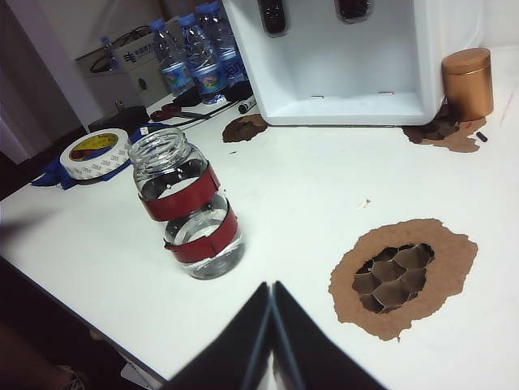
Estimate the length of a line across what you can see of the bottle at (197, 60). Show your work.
Physical span ≈ 6.0 cm
Edges: (187, 65), (215, 52)
Apparent span = √((215 - 187)² + (65 - 52)²) = 31 px
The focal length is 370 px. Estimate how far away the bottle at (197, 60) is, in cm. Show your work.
Distance from the camera = focal length · physical span / apparent span = 370 · 6.0 / 31 = 71.6 cm
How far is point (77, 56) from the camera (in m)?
2.179
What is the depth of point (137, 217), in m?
0.470
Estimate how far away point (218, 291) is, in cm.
31.5
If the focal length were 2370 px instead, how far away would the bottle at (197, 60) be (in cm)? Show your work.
Distance from the camera = focal length · physical span / apparent span = 2370 · 6.0 / 31 = 458.7 cm
